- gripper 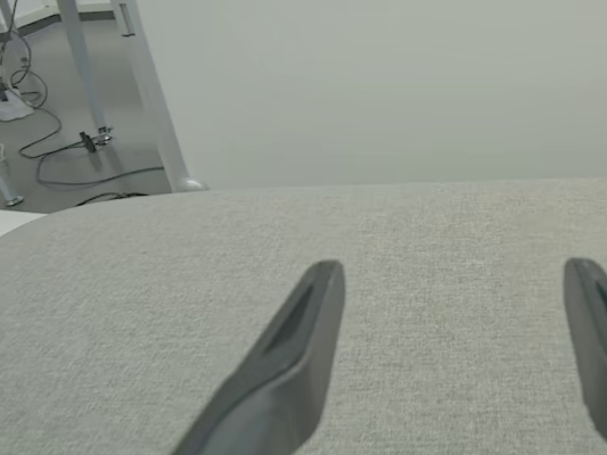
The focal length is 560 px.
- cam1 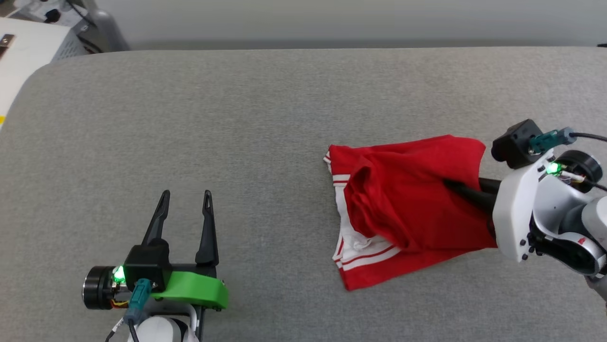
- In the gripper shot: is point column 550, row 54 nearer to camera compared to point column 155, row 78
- Yes
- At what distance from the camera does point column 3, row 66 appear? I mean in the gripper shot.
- It's roughly 2.105 metres from the lens.
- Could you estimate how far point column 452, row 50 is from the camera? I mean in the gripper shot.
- Its depth is about 0.576 metres.
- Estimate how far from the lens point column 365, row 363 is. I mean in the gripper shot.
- The camera is 0.258 metres from point column 365, row 363.
